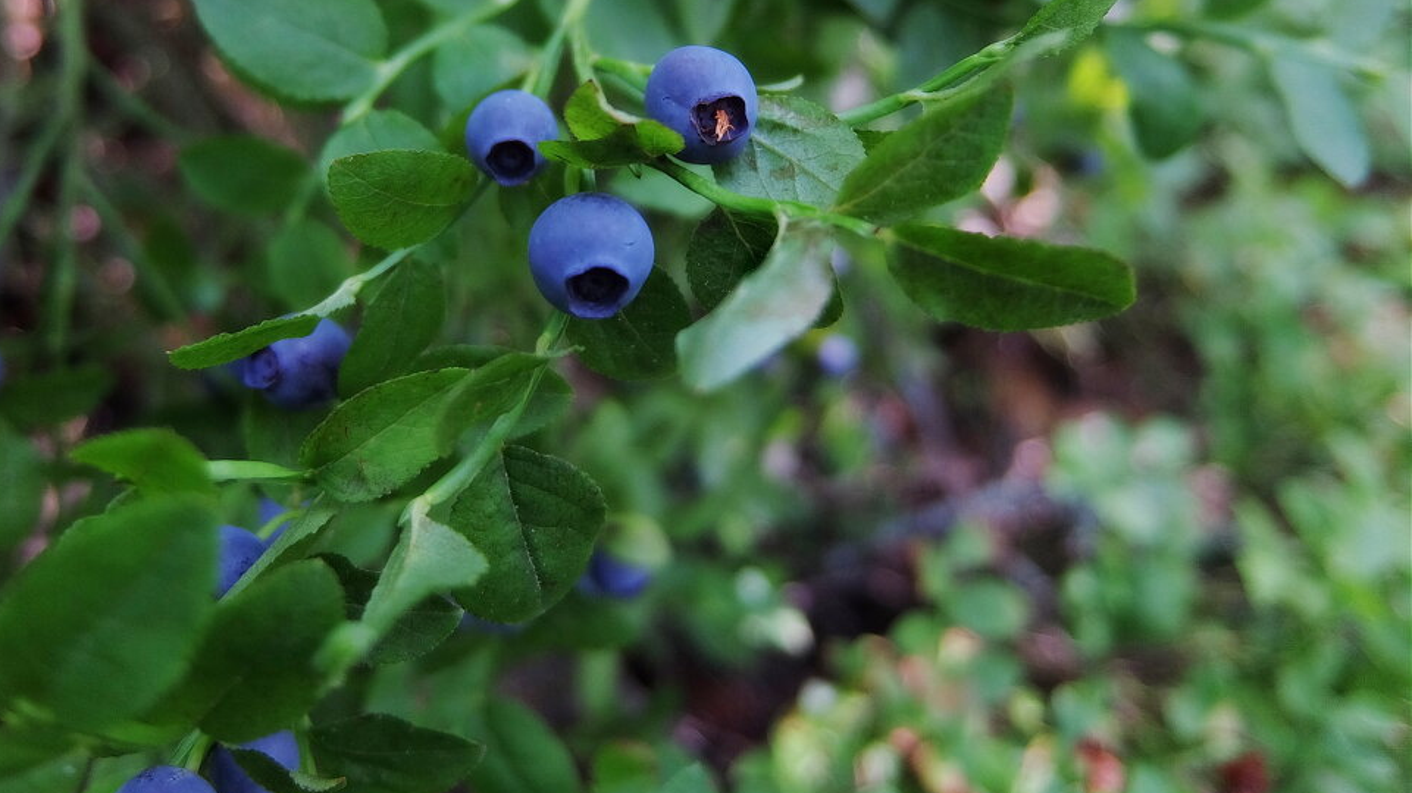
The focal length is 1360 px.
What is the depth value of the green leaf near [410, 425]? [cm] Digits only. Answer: 8.5
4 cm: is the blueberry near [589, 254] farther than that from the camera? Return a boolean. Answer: true
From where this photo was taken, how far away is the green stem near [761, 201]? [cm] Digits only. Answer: 8.3
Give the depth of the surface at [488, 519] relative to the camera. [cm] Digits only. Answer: 8.9
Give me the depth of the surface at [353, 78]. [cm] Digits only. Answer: 11.0
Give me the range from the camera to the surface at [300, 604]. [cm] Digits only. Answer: 7.3
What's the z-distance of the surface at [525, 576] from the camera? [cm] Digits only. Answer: 8.8
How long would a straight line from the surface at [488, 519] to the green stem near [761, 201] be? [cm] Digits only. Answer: 2.8
